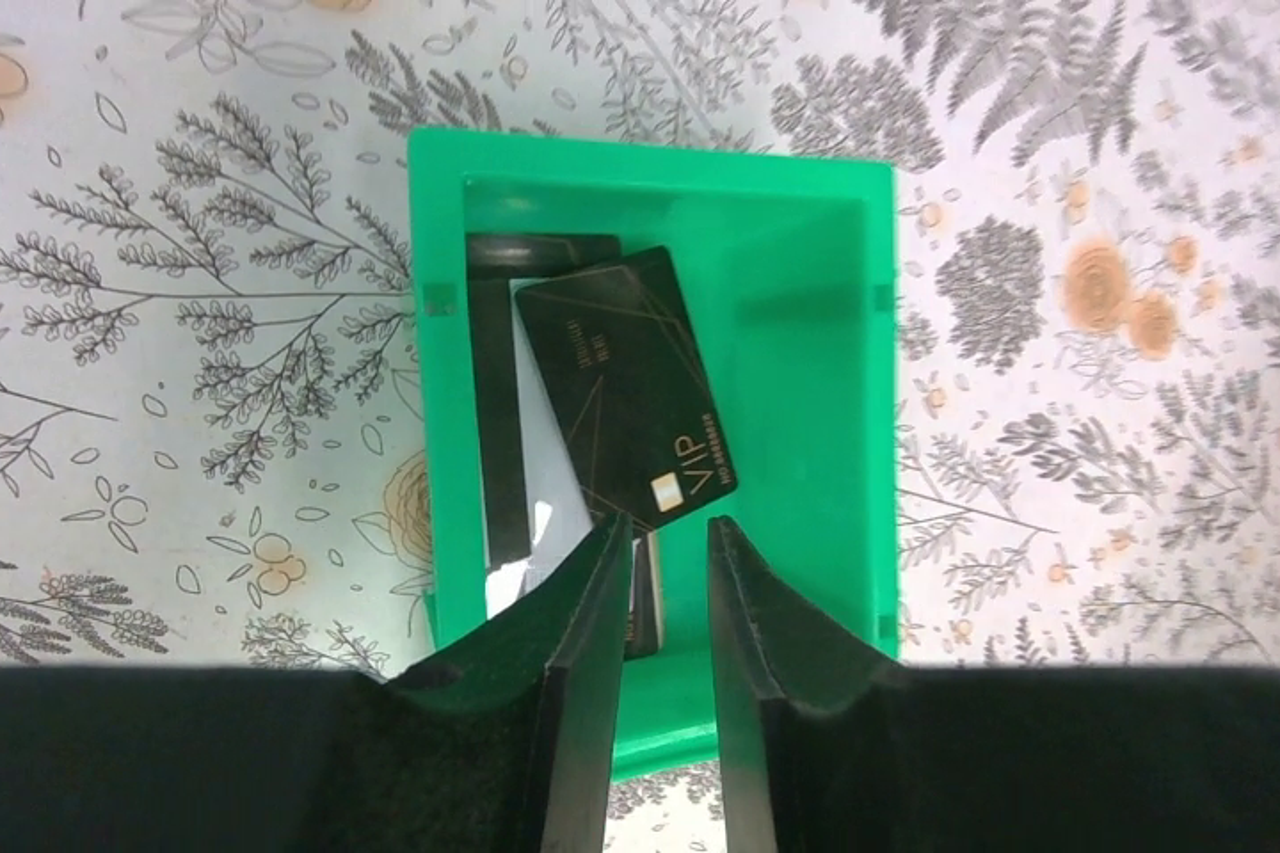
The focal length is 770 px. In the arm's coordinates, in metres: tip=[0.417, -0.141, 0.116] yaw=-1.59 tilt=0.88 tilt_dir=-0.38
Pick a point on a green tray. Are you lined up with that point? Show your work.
Green tray: pixel (774, 226)
Spot straight below the gripper: (553, 477)
Offset right in the image ≈ 0.056 m
Offset up in the image ≈ 0.075 m
Image right, in the arm's axes = (cos(yaw), sin(yaw)) = (cos(-1.59), sin(-1.59)) = (-0.019, -1.000)
Image up, in the arm's axes = (-sin(yaw), cos(yaw)) = (1.000, -0.019)
Move = offset right × image right + offset up × image up = 0.056 × (-0.019, -1.000) + 0.075 × (1.000, -0.019) = (0.074, -0.057) m
Goal = tip + move = (0.417, -0.141) + (0.074, -0.057) = (0.491, -0.198) m
Distance to move = √(0.074² + (-0.057)²) = 0.093 m
Lined up (within 0.02 m)? 0.093 ≥ 0.02, so no
